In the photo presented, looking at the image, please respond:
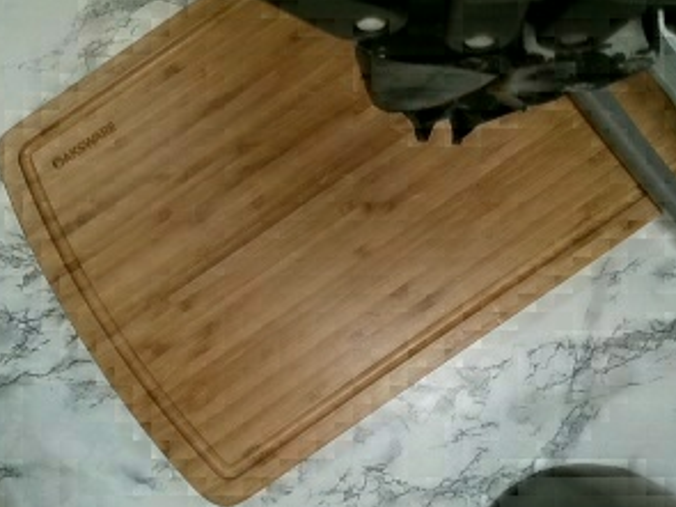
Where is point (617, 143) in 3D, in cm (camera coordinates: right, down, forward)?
(17.5, -6.9, 44.9)

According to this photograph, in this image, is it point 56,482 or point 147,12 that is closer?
point 56,482

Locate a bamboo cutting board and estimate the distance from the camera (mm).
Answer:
[280,267], 462 mm

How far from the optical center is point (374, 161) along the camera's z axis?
1.529ft

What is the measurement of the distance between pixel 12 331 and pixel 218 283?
14.2 centimetres

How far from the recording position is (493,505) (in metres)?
0.456

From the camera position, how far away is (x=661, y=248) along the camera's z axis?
0.469 m

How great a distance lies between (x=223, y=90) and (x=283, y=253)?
0.118 m

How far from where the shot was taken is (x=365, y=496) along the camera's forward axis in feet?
1.508

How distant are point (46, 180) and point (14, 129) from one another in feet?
0.141

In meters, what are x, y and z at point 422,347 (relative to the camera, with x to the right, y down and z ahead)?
(0.054, 0.060, 0.455)

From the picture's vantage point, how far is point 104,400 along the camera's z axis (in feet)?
1.506

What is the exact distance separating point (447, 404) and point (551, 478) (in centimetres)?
7.5

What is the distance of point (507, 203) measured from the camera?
18.08 inches

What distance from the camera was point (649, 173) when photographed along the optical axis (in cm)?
44.2

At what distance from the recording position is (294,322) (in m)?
0.459
